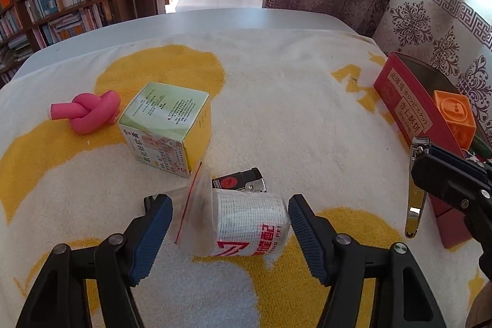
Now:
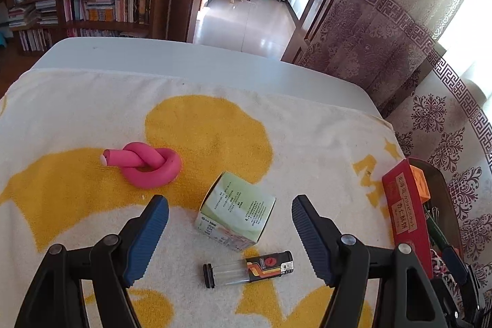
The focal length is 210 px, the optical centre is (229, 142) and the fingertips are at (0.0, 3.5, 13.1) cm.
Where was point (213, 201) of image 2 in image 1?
[132, 110]
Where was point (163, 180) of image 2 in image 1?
[101, 116]
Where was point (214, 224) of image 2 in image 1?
[136, 135]
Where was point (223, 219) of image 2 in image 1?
[140, 123]
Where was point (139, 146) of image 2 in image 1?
[82, 96]
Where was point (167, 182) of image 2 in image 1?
[106, 120]
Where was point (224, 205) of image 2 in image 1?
[144, 110]
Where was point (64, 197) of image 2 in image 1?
[27, 166]
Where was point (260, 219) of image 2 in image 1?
[187, 116]
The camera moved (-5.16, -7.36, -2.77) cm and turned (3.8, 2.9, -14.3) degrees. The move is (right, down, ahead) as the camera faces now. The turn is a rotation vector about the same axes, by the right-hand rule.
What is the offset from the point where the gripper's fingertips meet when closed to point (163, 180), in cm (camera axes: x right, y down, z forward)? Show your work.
Match in image 1: (101, 116)
Lens distortion: too large to triangulate
Estimated depth ≈ 18.0 cm
Right of the camera ≈ -6.0 cm
Down from the camera ≈ 3.4 cm
Offset = (right, down, depth) - fingertips = (-6.0, 3.4, 18.0) - (0.0, 3.5, 13.1) = (-6.0, -0.1, 4.9) cm
Between the fingers? no
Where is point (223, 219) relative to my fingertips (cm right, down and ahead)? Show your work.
Match in image 1: (140, 123)
Lens distortion: small
With the camera's turn undone = (140, 123) rotated by (-3.8, -2.9, 14.3) degrees = (134, 114)
Shift in y = 114 - 219 = -105 px
Pixels from centre = 114 - 142 = -28 px
Depth = (focal length · move down - pixels from centre · move ahead) / shift = (210 · (-7.36) - (-28) · (-2.77)) / (-105) = (-1545.6 - 77.56) / (-105) = -1623.16 / (-105) = 15.5 cm
Right of the camera ≈ -0.5 cm
Down from the camera ≈ 6.0 cm
Offset = (right, down, depth) - fingertips = (-0.5, 6.0, 15.5) - (0.0, 3.5, 13.1) = (-0.5, 2.5, 2.4) cm
Between the fingers? no
